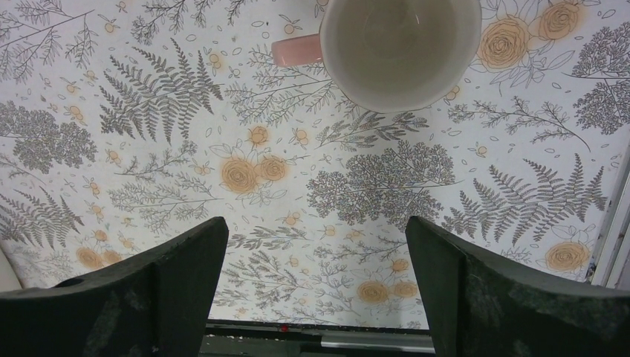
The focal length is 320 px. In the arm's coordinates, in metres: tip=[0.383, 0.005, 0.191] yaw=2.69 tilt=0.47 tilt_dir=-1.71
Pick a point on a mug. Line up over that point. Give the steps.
Mug: pixel (394, 46)
Spot straight below the gripper: (348, 124)
Gap right in the image ≈ 0.038 m
Gap up in the image ≈ 0.071 m
Image right, in the arm's axes = (cos(yaw), sin(yaw)) = (cos(2.69), sin(2.69)) = (-0.900, 0.436)
Image up, in the arm's axes = (-sin(yaw), cos(yaw)) = (-0.436, -0.900)
Move = gap right · image right + gap up · image up = 0.038 · (-0.900, 0.436) + 0.071 · (-0.436, -0.900) = (-0.065, -0.047) m
Goal = tip + move = (0.383, 0.005) + (-0.065, -0.047) = (0.318, -0.042) m
Distance to move = √((-0.065)² + (-0.047)²) = 0.080 m
Lined up before moving (within 0.02 m)? 0.080 ≥ 0.02, so no
